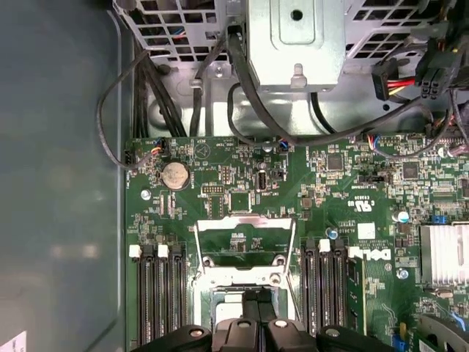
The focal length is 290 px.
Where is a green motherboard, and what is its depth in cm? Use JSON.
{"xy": [220, 202], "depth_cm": 22.3}
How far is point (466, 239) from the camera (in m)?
0.209
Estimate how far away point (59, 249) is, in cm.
14.7
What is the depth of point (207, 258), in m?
0.216
